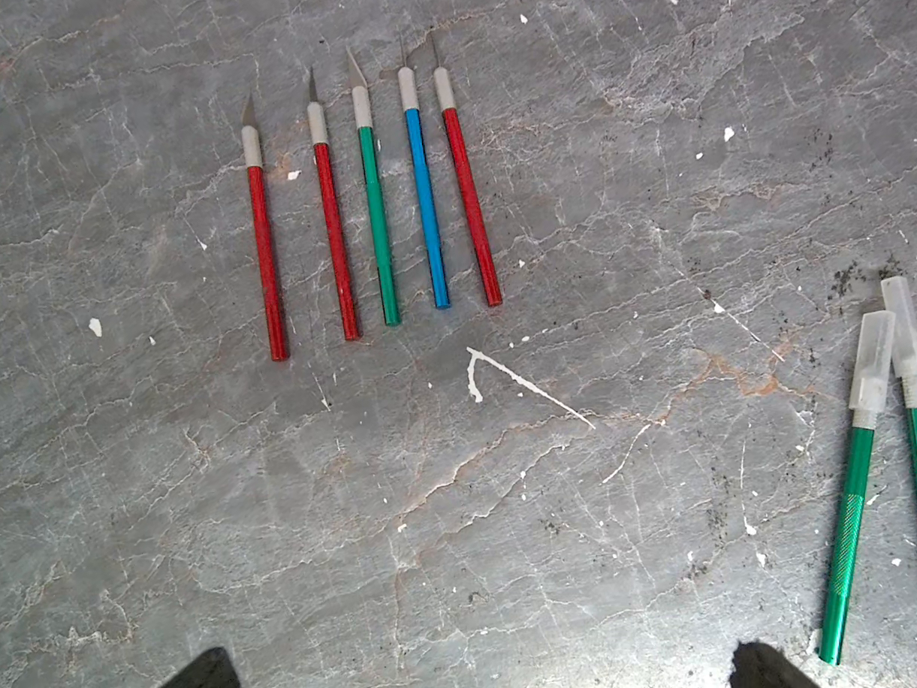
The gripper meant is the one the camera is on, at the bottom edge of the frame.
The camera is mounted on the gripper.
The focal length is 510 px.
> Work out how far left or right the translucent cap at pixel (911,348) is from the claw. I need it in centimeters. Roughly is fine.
18 centimeters to the right
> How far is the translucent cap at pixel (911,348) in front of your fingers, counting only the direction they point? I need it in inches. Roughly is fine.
5 inches
